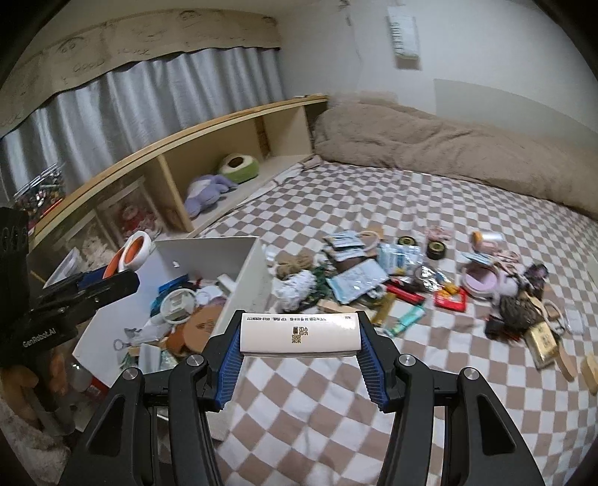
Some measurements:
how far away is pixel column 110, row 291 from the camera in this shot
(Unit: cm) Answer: Looks like 12.6 centimetres.
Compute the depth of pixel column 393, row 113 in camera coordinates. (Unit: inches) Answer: 31.2 inches, roughly.
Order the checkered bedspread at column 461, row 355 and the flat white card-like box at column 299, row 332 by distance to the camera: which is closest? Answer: The flat white card-like box is closer.
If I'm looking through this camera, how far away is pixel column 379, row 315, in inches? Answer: I'd estimate 14.5 inches.
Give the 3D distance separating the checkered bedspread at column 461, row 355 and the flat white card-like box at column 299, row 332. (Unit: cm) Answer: About 31.9 centimetres, straight-line.
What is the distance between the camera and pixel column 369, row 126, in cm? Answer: Around 83.3 centimetres.
